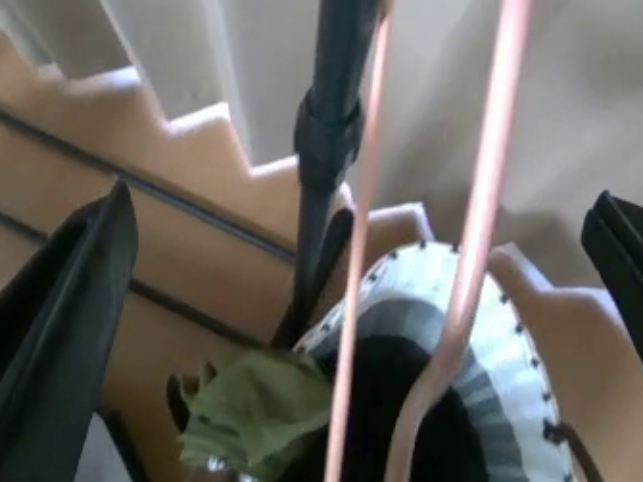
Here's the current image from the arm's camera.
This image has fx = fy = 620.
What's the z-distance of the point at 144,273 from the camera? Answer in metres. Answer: about 1.058 m
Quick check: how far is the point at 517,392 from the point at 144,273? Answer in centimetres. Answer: about 65.2 cm
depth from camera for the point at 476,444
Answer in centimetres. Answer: about 80.0 cm
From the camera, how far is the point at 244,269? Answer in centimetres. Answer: about 106.4 cm
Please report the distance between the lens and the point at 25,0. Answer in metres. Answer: about 0.988 m
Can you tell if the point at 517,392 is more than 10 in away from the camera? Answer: yes
